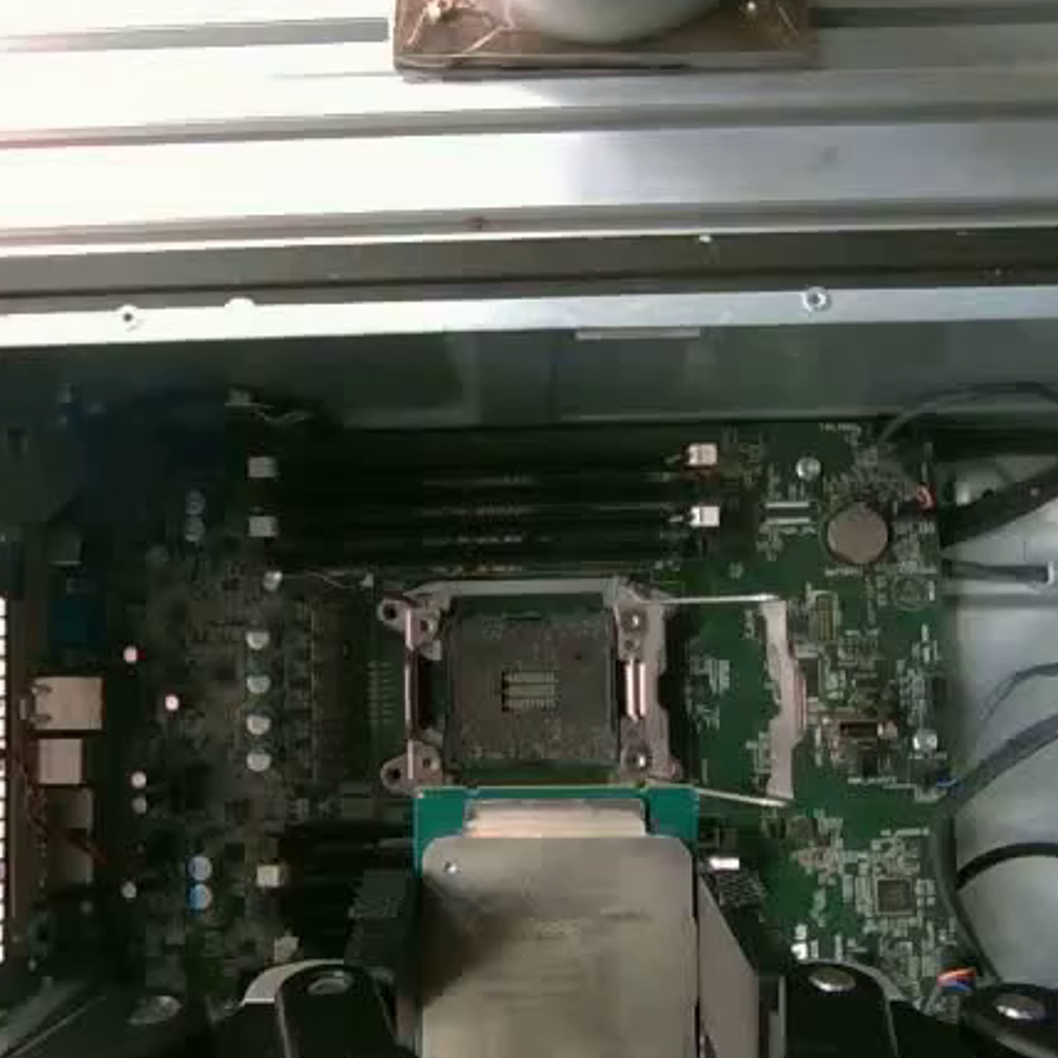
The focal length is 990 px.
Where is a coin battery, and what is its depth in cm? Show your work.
Location: (854, 530)
Endpoints: (824, 532), (891, 532)
Span in the image = 891 - 824 = 67 px
Actual span: about 2.3 cm
Distance from the camera = focal length * actual span / span in the image = 990 * 2.3 / 67 = 34.0 cm
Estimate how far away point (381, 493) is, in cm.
34.4
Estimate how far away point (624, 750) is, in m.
0.329
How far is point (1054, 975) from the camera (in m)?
0.339
